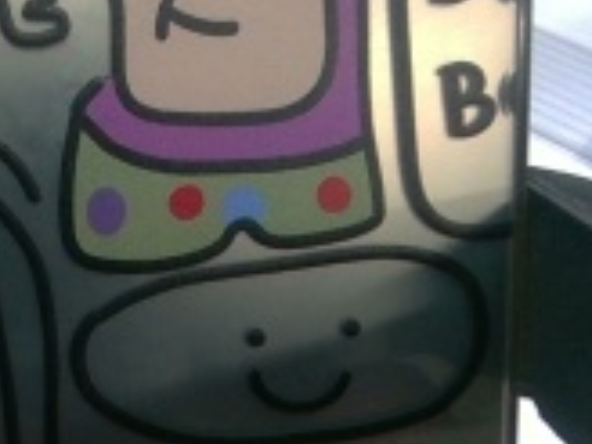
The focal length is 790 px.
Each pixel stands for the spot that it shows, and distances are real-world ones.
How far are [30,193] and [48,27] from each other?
0.053 feet

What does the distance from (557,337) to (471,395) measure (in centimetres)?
1.1

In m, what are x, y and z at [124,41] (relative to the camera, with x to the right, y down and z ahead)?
(-0.017, -0.018, 0.075)

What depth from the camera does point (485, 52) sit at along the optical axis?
3.43 inches

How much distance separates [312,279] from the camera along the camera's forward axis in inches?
3.31

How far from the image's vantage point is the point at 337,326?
8.6 centimetres

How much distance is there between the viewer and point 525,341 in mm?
94

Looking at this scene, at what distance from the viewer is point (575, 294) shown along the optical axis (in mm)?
88

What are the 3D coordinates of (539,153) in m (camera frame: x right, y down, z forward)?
(0.094, -0.027, 0.342)

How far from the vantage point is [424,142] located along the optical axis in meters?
0.086

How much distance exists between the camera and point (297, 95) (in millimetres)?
82

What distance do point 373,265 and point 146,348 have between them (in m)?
0.026

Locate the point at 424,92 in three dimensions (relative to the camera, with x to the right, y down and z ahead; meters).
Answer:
(0.012, -0.013, 0.086)

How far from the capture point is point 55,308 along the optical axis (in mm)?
74

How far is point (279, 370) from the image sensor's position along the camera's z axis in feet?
0.273

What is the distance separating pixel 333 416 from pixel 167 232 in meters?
0.027

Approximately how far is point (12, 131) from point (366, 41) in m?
0.037

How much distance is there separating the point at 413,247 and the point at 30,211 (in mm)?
40
